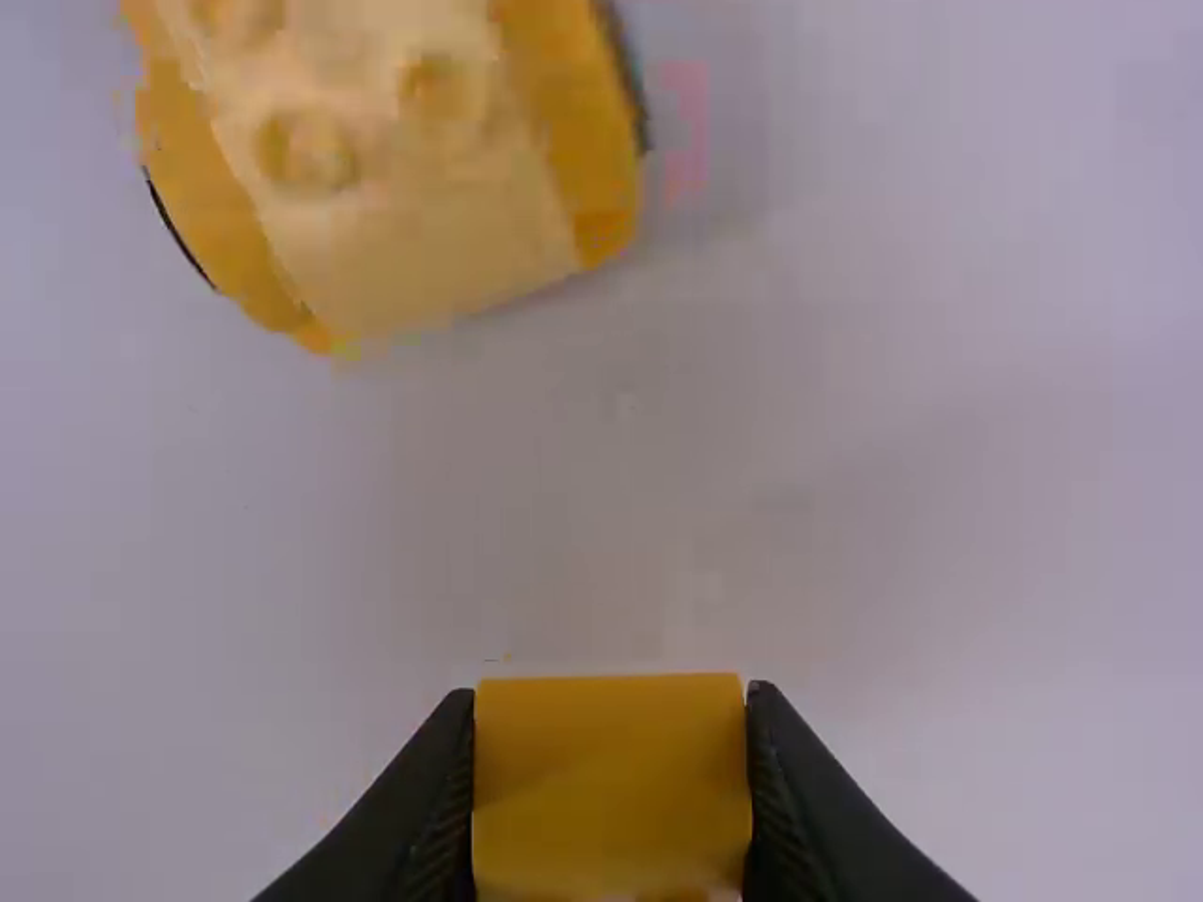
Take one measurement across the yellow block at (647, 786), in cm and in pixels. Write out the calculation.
Physical size: about 2.9 cm
Opposite edges: (476, 790), (745, 784)
Apparent size = sqrt((745 - 476)^2 + (790 - 784)^2) = 269 px
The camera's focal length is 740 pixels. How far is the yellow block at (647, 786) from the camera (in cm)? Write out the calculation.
Depth = focal length * physical size / apparent size = 740 * 2.9 / 269 = 8.0 cm
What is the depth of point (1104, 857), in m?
0.185
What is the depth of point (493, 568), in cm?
14.1
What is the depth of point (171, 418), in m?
0.126
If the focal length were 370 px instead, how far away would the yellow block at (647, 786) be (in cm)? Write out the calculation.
Depth = focal length * physical size / apparent size = 370 * 2.9 / 269 = 4.0 cm
